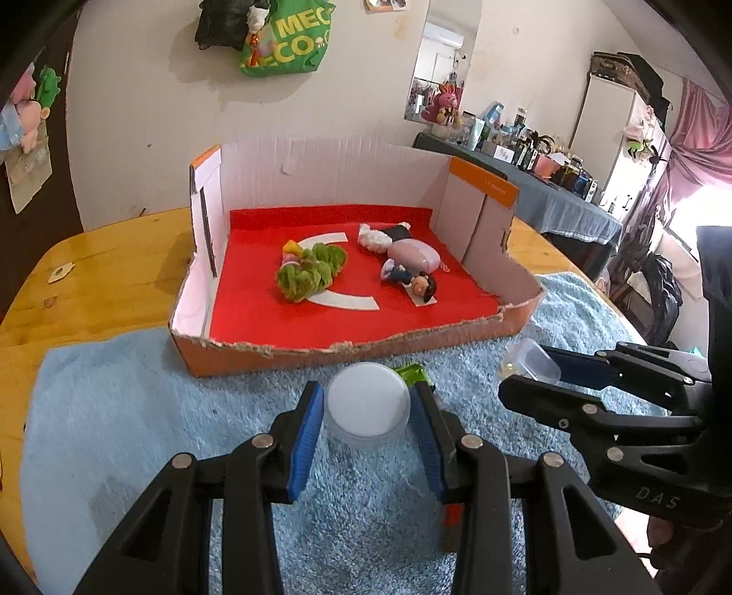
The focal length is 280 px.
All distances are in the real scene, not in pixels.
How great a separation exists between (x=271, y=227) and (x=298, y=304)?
0.137 metres

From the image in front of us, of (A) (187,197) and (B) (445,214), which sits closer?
(B) (445,214)

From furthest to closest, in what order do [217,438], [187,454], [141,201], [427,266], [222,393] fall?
[141,201], [427,266], [222,393], [217,438], [187,454]

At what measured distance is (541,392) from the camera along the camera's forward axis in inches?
4.14

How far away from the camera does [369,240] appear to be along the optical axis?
0.288m

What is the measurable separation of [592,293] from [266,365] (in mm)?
453

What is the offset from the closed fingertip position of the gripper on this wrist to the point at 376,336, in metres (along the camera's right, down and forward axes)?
(0.007, -0.021, 0.075)

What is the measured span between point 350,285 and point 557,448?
0.221 m

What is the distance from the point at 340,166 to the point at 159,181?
1.236 metres

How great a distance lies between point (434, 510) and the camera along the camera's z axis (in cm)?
12.6

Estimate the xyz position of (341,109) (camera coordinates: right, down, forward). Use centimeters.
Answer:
(-11.4, -93.9, 100.7)

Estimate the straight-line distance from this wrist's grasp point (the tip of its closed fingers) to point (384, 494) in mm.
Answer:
62

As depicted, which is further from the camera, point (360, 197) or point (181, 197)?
point (181, 197)

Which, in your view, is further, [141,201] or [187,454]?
[141,201]

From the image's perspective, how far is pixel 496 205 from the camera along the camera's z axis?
248 mm

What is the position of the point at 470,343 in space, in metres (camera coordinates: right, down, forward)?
(0.086, 0.022, 0.222)

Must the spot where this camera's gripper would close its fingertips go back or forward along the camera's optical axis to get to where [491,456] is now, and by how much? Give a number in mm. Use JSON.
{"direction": "back", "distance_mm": 62}

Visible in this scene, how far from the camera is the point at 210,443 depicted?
0.131 metres

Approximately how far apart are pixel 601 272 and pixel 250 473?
2.040m

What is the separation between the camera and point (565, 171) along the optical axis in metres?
1.092

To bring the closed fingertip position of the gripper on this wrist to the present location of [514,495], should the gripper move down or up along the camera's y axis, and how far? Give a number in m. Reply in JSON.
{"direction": "down", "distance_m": 0.017}

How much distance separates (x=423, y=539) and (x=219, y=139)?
1.393 metres

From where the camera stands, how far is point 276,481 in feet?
0.214

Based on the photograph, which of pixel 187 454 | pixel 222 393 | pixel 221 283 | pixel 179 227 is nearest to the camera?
pixel 187 454

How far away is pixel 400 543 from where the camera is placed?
0.111 meters

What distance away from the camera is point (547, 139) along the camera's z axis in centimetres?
121.4

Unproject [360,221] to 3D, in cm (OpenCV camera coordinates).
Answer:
(-0.8, -11.9, 33.4)
